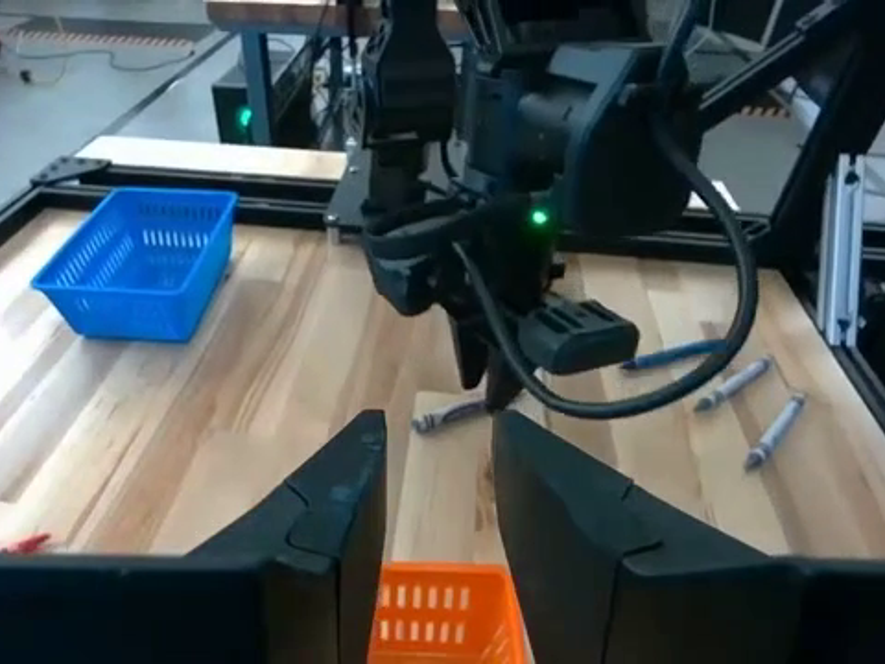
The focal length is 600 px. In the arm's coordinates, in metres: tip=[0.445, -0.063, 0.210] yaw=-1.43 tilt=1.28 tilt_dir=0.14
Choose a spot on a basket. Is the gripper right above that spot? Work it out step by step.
Basket: at (447, 611)
Spot straight below the gripper: below the picture
Gap right in the picture ≈ 0.016 m
Gap up in the picture ≈ 0.066 m
Picture right, in the arm's axes = (cos(yaw), sin(yaw)) = (cos(-1.43), sin(-1.43)) = (0.140, -0.990)
Picture up, in the arm's axes = (-sin(yaw), cos(yaw)) = (0.990, 0.140)
Move = gap right × picture right + gap up × picture up = 0.016 × (0.140, -0.990) + 0.066 × (0.990, 0.140) = (0.068, -0.007) m
Goal = tip + move = (0.445, -0.063) + (0.068, -0.007) = (0.513, -0.070) m
Distance to move = √(0.068² + (-0.007)²) = 0.068 m
Lined up (within 0.02 m)? 0.068 ≥ 0.02, so no
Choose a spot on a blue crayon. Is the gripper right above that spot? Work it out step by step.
Blue crayon: at (684, 353)
Spot straight below the gripper: below the picture
Gap right in the picture ≈ 0.213 m
Gap up in the picture ≈ 0.280 m
Picture right, in the arm's axes = (cos(yaw), sin(yaw)) = (cos(-1.43), sin(-1.43)) = (0.140, -0.990)
Picture up, in the arm's axes = (-sin(yaw), cos(yaw)) = (0.990, 0.140)
Move = gap right × picture right + gap up × picture up = 0.213 × (0.140, -0.990) + 0.280 × (0.990, 0.140) = (0.307, -0.172) m
Goal = tip + move = (0.445, -0.063) + (0.307, -0.172) = (0.752, -0.235) m
Distance to move = √(0.307² + (-0.172)²) = 0.352 m
Lined up (within 0.02 m)? 0.352 ≥ 0.02, so no
